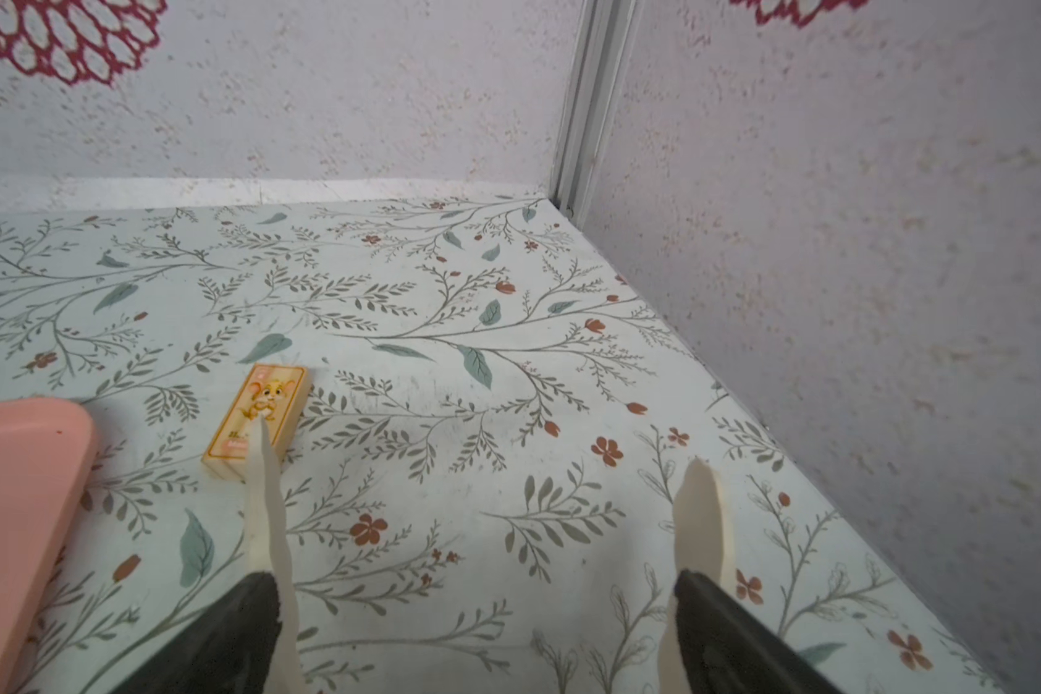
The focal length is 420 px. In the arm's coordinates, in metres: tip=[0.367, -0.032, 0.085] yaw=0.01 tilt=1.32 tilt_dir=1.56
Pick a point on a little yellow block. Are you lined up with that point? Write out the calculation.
Little yellow block: at (269, 391)
Spot straight below the gripper: (460, 693)
Offset right in the image ~ -0.102 m
Offset up in the image ~ 0.115 m
Image right, in the arm's axes = (cos(yaw), sin(yaw)) = (cos(0.01), sin(0.01)) = (1.000, 0.010)
Image up, in the arm's axes = (-sin(yaw), cos(yaw)) = (-0.010, 1.000)
Move = offset right * image right + offset up * image up = -0.102 * (1.000, 0.010) + 0.115 * (-0.010, 1.000) = (-0.103, 0.114) m
Goal = tip + move = (0.367, -0.032) + (-0.103, 0.114) = (0.264, 0.082) m
Length of the move = sqrt((-0.103)**2 + 0.114**2) = 0.154 m
Lined up (within 0.02 m)? 0.154 >= 0.02, so no
